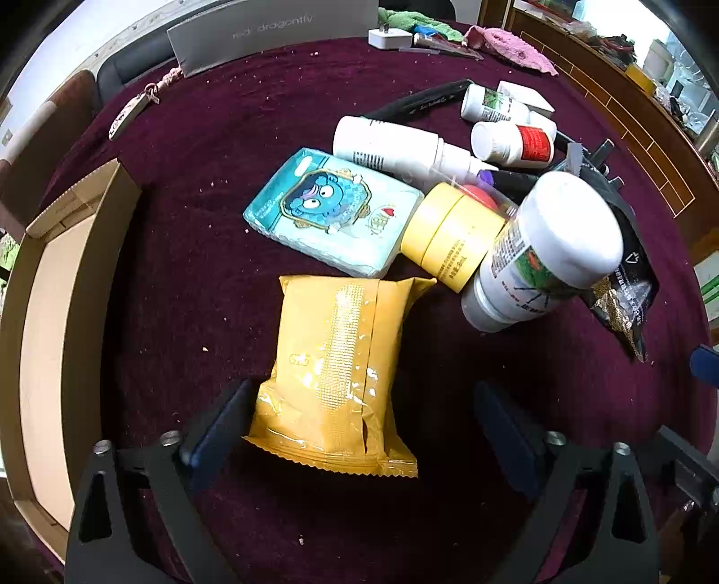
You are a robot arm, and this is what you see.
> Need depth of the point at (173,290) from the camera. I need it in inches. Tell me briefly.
Looking through the camera, the point at (173,290) is about 5.0 in away.
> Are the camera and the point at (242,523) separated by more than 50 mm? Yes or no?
Yes.
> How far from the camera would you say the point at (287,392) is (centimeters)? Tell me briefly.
The point at (287,392) lies at roughly 9.1 cm from the camera.
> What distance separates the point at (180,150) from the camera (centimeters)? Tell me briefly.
From the lens, the point at (180,150) is about 17.0 cm away.
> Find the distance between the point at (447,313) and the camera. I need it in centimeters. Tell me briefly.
The point at (447,313) sits 12.1 cm from the camera.
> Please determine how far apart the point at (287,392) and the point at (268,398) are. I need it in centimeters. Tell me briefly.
A string stretched from the point at (287,392) to the point at (268,398) would measure 1.0 cm.
